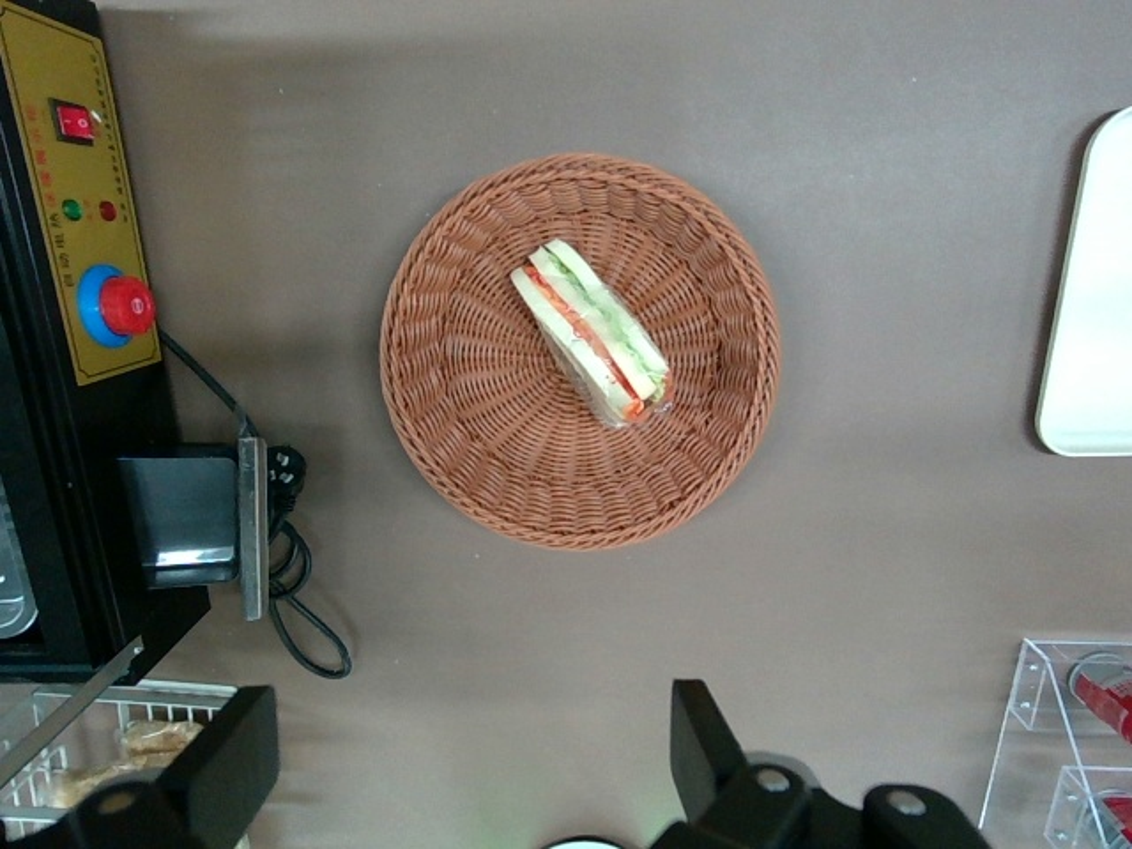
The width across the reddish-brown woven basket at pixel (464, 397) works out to 29.0 centimeters.
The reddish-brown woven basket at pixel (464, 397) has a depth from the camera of 55.3 centimeters.
